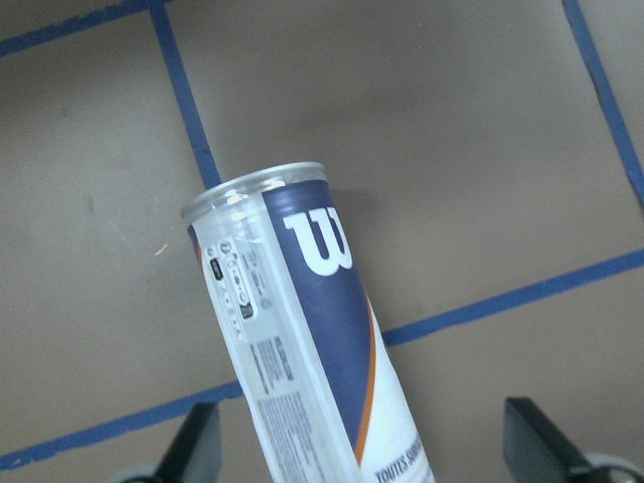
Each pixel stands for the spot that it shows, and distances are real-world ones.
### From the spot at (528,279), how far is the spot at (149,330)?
9.0 in.

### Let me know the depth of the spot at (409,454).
8.3 in.

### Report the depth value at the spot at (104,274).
11.0 in.

